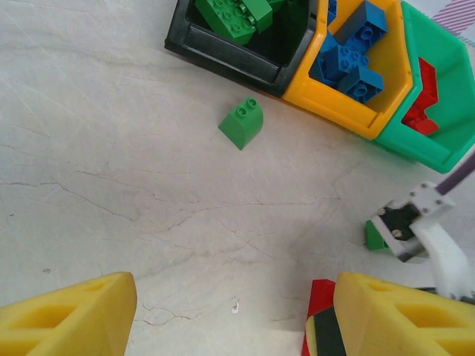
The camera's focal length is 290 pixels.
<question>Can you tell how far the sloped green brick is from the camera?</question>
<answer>0.26 m</answer>
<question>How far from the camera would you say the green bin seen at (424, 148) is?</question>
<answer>0.34 m</answer>
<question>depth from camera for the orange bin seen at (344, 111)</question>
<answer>0.31 m</answer>
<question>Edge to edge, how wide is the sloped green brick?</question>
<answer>0.04 m</answer>
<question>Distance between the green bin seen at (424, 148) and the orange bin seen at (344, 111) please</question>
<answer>0.12 m</answer>
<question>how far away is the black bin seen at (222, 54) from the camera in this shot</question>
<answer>0.26 m</answer>
